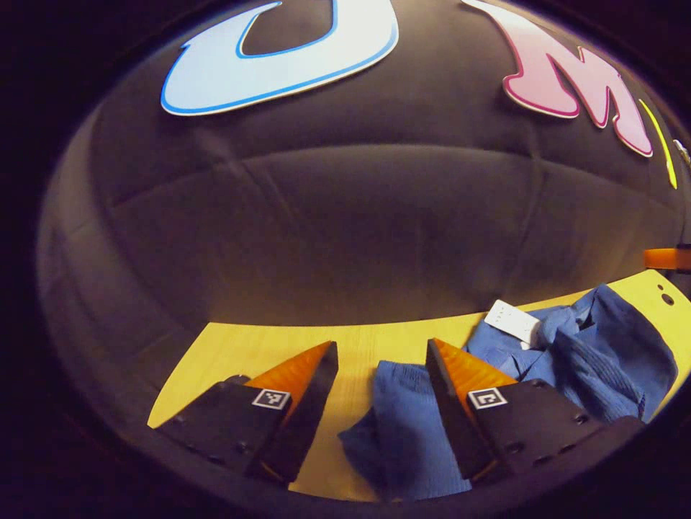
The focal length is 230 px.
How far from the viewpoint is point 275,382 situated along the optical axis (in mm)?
95

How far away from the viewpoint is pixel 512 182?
0.217 meters

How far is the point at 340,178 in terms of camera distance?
0.227m

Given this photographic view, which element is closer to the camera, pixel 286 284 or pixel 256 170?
pixel 256 170

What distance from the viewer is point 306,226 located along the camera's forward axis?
251 millimetres

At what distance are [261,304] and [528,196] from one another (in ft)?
1.327

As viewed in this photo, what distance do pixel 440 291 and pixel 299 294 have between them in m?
0.186

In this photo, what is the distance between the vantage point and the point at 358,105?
19.2 cm

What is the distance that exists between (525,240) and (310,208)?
28.7 cm

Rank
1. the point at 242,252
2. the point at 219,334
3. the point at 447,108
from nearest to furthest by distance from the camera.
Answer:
the point at 447,108, the point at 242,252, the point at 219,334

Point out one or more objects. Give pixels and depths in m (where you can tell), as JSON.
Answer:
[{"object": "blue corduroy garment", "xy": [589, 353]}, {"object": "yellow wooden table", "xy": [243, 349], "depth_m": 0.362}]

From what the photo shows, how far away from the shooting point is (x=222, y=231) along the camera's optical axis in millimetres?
256

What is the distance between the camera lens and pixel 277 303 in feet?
0.989

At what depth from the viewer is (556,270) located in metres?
0.263

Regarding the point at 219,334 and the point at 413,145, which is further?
the point at 219,334

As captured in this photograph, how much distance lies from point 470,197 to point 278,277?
25.9 cm

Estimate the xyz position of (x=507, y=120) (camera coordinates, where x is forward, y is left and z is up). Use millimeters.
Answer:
(181, -190, 202)

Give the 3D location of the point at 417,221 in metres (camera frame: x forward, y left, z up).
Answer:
(0.247, -0.081, 0.049)
